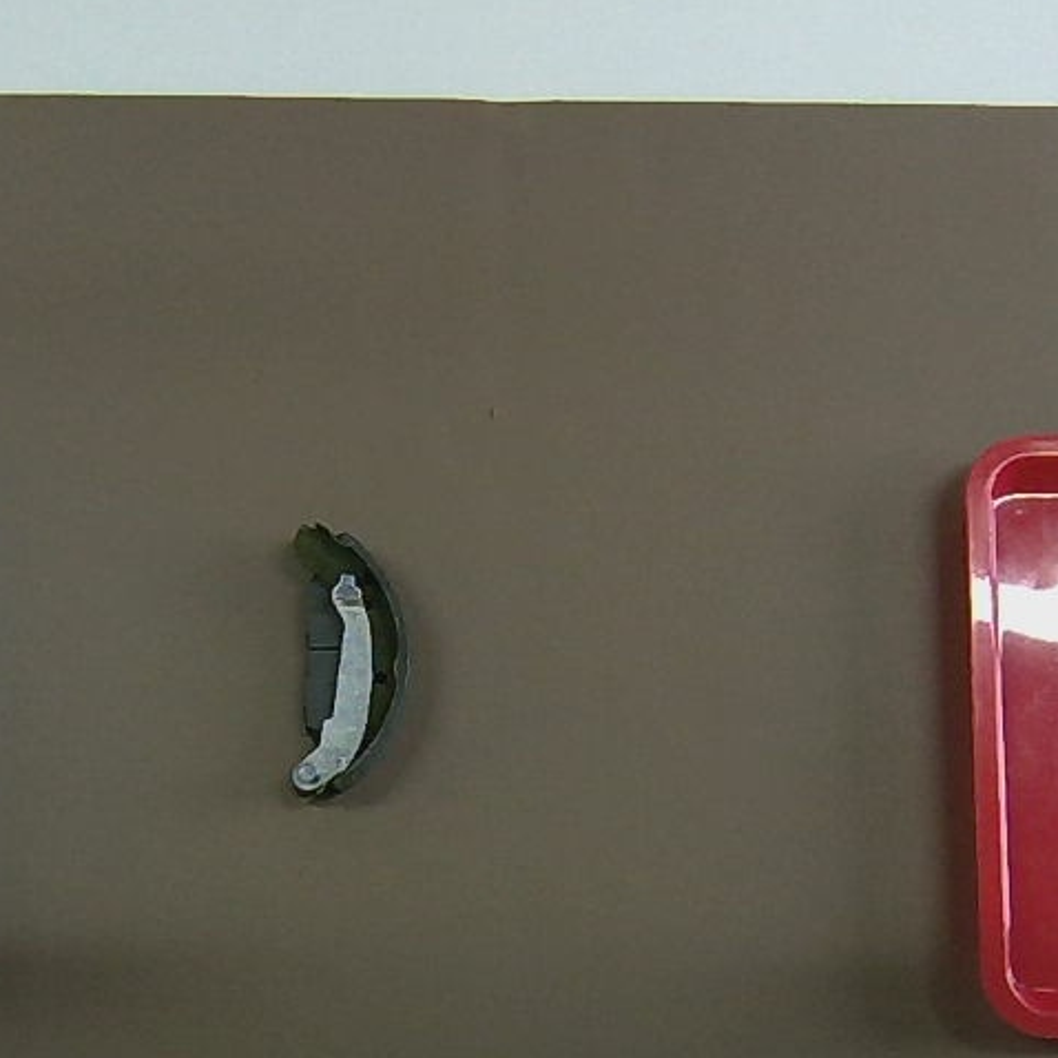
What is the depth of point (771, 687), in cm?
86.2
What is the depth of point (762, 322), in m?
0.89
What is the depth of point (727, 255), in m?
0.89
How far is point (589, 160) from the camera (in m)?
0.89
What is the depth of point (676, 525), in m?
0.88
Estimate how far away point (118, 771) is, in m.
0.85
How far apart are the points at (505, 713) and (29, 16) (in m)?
0.51
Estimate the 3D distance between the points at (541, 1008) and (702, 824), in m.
0.14
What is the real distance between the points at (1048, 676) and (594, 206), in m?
0.38
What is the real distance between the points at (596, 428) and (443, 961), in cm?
31.9
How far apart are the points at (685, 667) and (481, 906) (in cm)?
17.9
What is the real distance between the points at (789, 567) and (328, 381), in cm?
28.8
